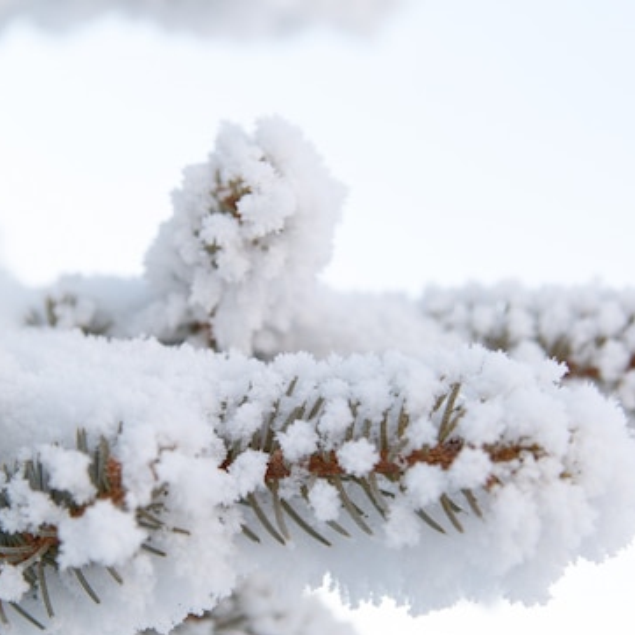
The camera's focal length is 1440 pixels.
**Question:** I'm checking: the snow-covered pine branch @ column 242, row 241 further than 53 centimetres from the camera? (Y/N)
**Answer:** N

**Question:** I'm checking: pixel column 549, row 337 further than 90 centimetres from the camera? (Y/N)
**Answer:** N

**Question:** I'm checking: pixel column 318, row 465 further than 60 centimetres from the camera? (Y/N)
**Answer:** N

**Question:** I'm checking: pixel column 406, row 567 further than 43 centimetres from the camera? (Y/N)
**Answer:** N

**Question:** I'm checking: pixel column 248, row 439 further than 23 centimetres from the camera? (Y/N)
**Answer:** Y

